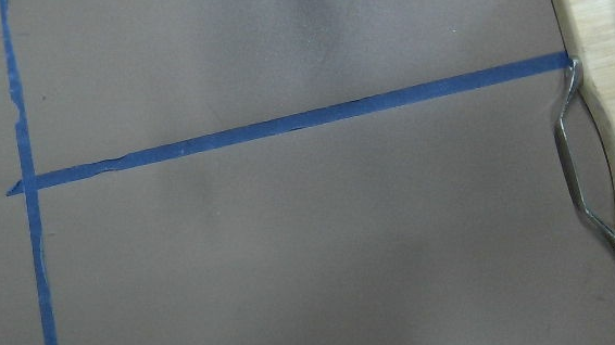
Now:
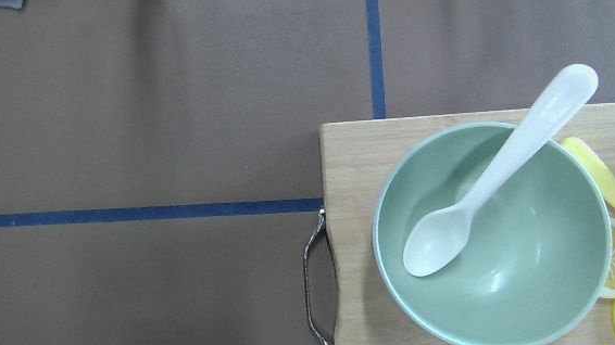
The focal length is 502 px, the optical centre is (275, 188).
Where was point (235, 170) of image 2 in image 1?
[440, 39]
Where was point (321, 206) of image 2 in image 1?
[568, 59]
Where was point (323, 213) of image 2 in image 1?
[576, 64]
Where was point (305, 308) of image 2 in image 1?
[569, 193]
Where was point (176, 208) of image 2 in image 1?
[373, 99]
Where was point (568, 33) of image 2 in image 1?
out of view
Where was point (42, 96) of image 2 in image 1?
[188, 0]
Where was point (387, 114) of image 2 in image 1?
out of view
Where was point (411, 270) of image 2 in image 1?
out of view
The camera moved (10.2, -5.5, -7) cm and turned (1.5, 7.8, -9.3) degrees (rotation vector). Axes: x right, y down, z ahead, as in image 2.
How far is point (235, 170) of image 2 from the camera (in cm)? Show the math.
Match in image 1: (440, 39)
Lens distortion: small
With the camera's turn undone = (440, 39) rotated by (-1.5, -7.8, 9.3) degrees = (386, 80)
Disparity in x = 386 − 235 = 151 px
Pixels from centre = 386 − 275 = 111 px
Depth = (focal length × move right − pixels from centre × move ahead) / disparity = (502 × 10.2 − 111 × (-7)) / 151 = (5120.4 − (-777)) / 151 = 5897.4 / 151 = 39.1 cm
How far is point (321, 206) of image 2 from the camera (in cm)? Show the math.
Match in image 1: (568, 59)
Lens distortion: small
With the camera's turn undone = (568, 59) rotated by (-1.5, -7.8, 9.3) degrees = (496, 121)
Disparity in x = 496 − 321 = 175 px
Pixels from centre = 496 − 275 = 221 px
Depth = (focal length × move right − pixels from centre × move ahead) / disparity = (502 × 10.2 − 221 × (-7)) / 175 = (5120.4 − (-1547)) / 175 = 6667.4 / 175 = 38.1 cm
